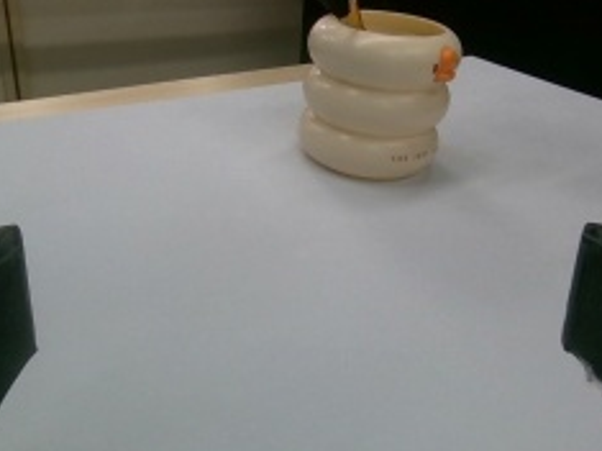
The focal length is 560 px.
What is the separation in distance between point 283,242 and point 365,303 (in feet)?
0.204

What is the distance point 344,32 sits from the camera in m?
0.356

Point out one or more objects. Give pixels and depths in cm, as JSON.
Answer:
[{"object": "cup", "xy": [382, 93], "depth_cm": 36.1}]

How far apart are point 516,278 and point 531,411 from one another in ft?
0.315

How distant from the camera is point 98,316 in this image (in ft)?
0.808

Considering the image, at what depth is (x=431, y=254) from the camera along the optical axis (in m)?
0.327

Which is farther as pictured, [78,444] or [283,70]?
[283,70]

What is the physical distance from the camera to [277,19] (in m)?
1.932

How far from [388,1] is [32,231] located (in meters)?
1.399

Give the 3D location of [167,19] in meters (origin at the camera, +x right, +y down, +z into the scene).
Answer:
(-0.409, -0.633, 1.652)

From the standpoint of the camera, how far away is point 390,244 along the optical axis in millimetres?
330

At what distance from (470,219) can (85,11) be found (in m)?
1.436

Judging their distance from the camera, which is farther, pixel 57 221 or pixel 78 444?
pixel 57 221

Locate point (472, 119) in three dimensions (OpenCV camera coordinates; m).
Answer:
(0.156, -0.098, 0.528)

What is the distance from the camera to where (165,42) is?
168.0cm

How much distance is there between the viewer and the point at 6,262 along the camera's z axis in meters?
0.078

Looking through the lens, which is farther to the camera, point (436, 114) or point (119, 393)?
point (436, 114)

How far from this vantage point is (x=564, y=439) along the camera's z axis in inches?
8.99
